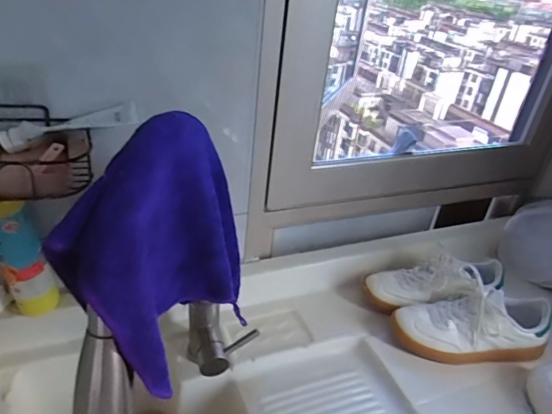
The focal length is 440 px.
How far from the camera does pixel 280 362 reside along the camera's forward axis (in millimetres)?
678

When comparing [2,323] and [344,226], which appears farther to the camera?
[344,226]

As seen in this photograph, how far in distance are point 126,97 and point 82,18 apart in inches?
4.13

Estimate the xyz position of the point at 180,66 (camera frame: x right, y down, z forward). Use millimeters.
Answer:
(-125, -183, 562)

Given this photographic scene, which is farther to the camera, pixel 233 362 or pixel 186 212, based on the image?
pixel 233 362

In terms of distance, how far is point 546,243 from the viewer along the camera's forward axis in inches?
34.44

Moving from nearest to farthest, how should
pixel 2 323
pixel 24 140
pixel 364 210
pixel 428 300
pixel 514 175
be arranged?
pixel 24 140 < pixel 2 323 < pixel 428 300 < pixel 364 210 < pixel 514 175

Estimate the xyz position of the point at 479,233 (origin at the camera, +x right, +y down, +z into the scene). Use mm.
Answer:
(426, 56, 947)

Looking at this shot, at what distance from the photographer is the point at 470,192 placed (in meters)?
0.924

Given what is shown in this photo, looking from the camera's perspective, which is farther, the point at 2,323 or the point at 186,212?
the point at 2,323

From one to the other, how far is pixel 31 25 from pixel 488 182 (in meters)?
0.854

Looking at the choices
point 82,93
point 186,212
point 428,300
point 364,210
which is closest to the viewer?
point 186,212

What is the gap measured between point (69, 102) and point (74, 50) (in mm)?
64

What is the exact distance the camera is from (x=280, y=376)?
2.176ft

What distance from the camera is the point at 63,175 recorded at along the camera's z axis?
0.455 m

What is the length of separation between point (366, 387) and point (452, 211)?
1.480 ft

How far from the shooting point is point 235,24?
545 millimetres

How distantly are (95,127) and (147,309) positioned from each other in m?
0.253

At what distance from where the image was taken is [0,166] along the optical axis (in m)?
0.410

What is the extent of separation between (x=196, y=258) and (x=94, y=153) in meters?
0.191

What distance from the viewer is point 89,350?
33.6 centimetres

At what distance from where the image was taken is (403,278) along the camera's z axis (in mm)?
776

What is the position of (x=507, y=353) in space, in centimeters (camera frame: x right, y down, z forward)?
(36.5, 23.1, 71.4)
